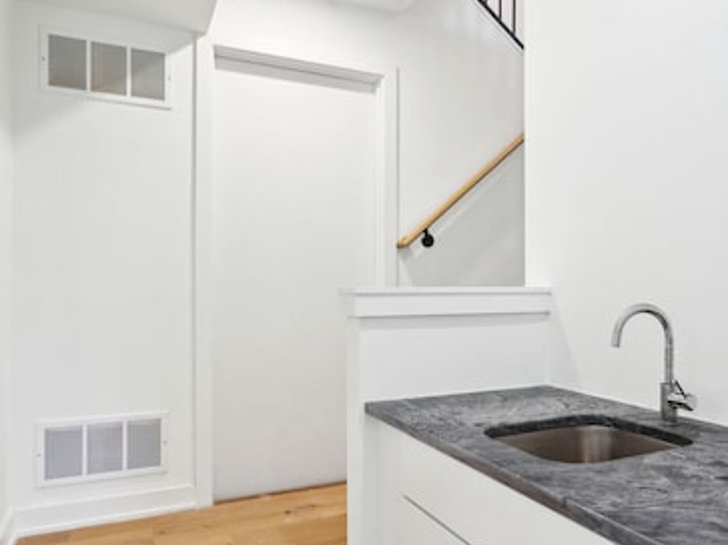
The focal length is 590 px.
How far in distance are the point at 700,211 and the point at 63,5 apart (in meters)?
2.38

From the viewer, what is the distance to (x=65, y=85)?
2.45 meters

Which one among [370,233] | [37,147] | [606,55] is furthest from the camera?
[370,233]

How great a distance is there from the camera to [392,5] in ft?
9.27

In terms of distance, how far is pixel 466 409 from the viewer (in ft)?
5.03

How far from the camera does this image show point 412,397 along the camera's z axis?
1691 mm

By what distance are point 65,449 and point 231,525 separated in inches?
27.1

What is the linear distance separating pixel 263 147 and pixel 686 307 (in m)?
1.96

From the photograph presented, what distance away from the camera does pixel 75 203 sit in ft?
8.00

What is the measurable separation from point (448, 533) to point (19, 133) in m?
2.11

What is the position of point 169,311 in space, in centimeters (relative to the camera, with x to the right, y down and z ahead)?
(-77, 16, 254)

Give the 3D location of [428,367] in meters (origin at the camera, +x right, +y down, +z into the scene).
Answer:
(0.20, 0.28, 1.72)

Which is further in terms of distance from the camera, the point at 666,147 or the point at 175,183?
the point at 175,183

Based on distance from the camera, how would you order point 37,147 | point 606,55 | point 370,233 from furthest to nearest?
point 370,233 > point 37,147 > point 606,55

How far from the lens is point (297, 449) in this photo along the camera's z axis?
2724 millimetres

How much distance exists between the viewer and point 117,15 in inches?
98.3

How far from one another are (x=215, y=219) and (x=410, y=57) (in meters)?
1.23

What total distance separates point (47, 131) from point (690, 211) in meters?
2.26

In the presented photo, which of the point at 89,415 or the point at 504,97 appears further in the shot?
the point at 504,97

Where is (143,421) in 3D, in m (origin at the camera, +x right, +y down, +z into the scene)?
(-0.86, 0.60, 2.47)

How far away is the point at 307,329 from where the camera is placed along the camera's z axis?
9.12 ft

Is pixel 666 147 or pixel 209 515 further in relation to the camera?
pixel 209 515

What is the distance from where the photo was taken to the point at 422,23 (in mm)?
2972
